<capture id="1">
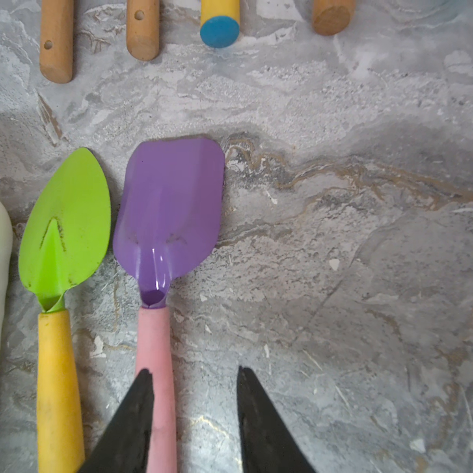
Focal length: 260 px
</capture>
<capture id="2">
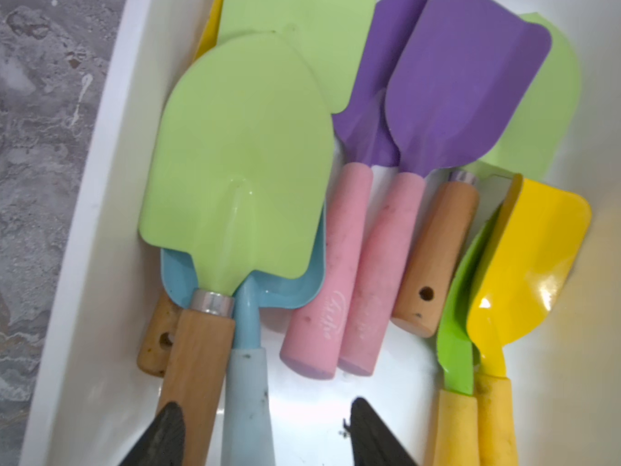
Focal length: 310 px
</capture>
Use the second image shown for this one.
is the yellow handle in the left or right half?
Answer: right
